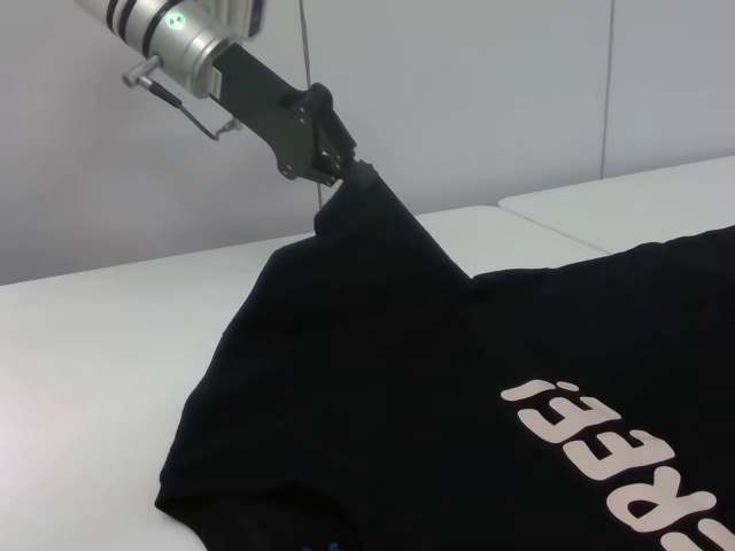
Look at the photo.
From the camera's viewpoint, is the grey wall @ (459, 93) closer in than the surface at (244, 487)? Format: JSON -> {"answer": false}
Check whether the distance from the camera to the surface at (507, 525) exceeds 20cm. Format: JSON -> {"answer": true}
